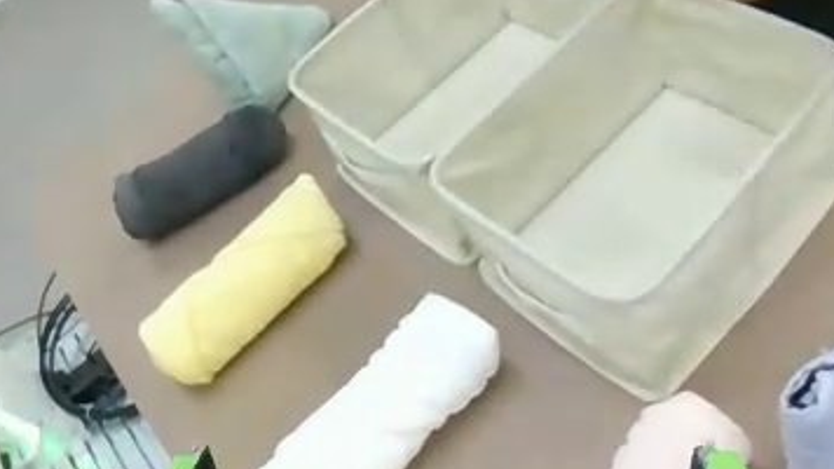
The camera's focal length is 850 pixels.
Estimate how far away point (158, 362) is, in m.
0.750
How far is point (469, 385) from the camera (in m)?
0.649
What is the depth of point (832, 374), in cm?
41.5
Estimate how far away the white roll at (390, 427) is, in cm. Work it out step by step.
Actual span ≈ 7.4 cm
Edges: (347, 385), (416, 452)
Span in the image = √((416 - 347)² + (452 - 385)²) = 96 px
Distance = focal length × actual span / span in the image = 850 × 7.4 / 96 = 65.5 cm
